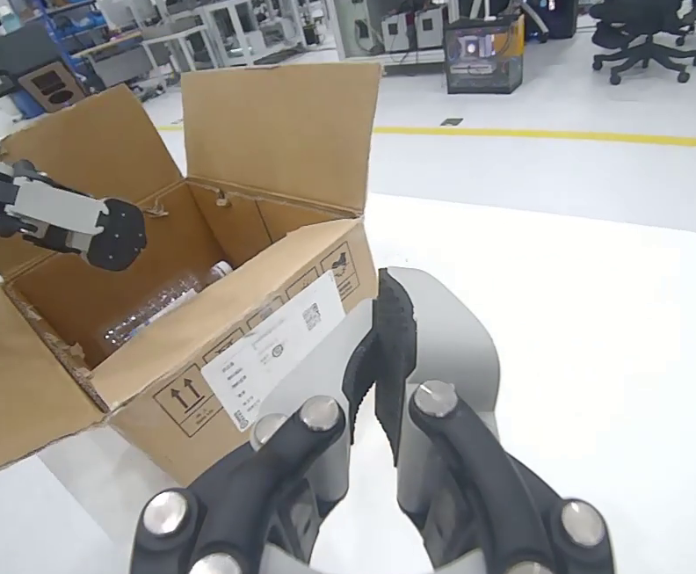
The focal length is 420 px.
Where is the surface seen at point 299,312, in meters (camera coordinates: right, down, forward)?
(-0.040, 0.021, 0.333)

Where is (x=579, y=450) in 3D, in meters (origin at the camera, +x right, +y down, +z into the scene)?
(0.185, 0.133, 0.318)

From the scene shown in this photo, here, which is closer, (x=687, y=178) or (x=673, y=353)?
(x=673, y=353)

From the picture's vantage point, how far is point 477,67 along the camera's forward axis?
274.4 centimetres

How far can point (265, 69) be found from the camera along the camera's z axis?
40.4 centimetres

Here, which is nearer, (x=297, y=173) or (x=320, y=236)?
(x=320, y=236)

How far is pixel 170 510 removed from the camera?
7.0 cm

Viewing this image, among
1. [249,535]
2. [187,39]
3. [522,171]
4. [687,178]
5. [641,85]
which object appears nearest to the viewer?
[249,535]

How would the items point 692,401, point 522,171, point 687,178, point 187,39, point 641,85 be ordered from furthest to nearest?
point 187,39 → point 641,85 → point 522,171 → point 687,178 → point 692,401

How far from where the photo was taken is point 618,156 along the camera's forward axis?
182.6 cm

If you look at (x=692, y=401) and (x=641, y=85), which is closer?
(x=692, y=401)

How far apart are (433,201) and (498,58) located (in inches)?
99.20

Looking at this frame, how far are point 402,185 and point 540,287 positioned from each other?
1.690 m

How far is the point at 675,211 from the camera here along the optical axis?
1457mm

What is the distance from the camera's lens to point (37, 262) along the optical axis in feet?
1.520

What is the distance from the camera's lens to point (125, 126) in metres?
0.485

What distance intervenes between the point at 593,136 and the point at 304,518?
242.3cm

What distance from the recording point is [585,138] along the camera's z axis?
2018 mm

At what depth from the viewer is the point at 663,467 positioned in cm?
28.8

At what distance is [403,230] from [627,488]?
1.425ft

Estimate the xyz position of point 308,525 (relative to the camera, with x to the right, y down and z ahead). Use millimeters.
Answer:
(-8, 47, 82)

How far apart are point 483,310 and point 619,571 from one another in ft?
0.885

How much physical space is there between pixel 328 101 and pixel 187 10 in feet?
18.154
